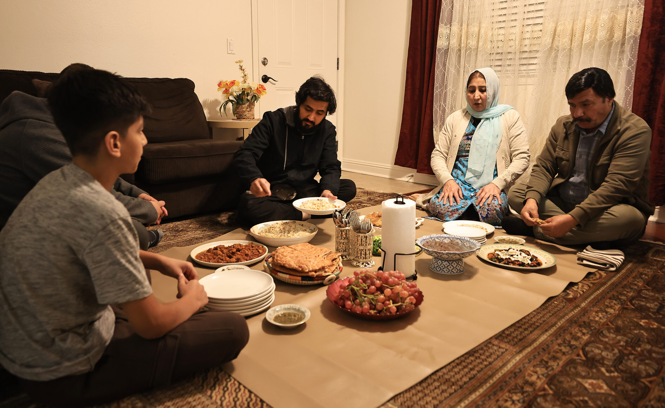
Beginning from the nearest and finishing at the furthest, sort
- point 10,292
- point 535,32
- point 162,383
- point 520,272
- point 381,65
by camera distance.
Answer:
point 10,292, point 162,383, point 520,272, point 535,32, point 381,65

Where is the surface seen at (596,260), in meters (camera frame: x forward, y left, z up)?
(2.18, -1.35, -0.29)

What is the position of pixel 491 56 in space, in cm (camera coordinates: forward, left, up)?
(409, -152, 141)

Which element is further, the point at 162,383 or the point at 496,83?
the point at 496,83

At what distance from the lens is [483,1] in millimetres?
4062

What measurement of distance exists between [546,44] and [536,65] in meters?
0.19

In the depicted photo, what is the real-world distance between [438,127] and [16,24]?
381cm

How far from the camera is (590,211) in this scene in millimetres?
2270

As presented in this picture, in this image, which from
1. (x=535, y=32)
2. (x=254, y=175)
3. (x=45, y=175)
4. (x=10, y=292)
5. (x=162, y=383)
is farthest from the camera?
(x=535, y=32)

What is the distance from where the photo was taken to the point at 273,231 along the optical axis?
2.40 m

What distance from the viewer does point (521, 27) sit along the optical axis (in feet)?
12.6

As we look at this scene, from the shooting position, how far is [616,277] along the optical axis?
208 cm

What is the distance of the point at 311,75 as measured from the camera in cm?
546

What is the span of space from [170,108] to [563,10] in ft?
11.3

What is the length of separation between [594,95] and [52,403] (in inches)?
106

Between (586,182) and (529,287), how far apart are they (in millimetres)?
1014

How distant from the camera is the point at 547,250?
7.92 feet

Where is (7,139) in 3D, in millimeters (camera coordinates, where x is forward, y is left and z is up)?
(1708, 1298, 259)

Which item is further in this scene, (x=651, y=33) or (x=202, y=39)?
(x=202, y=39)

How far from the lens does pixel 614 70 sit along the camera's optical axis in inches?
132

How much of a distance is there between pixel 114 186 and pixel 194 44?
8.14 ft

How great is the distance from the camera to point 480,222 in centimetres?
266

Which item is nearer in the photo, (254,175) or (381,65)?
(254,175)
